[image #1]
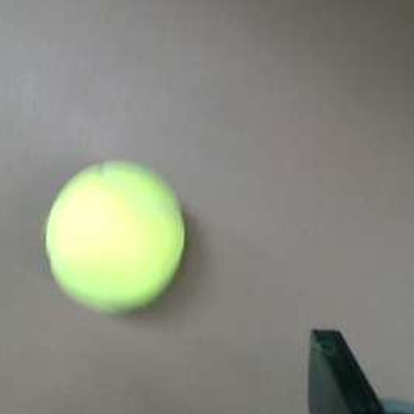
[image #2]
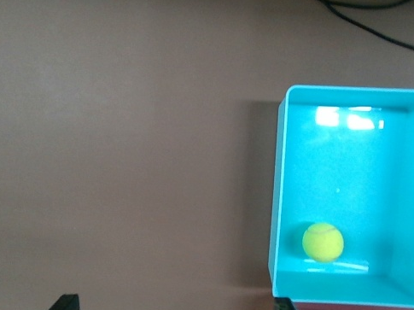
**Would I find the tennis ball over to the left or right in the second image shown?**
right

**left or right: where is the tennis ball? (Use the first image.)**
left

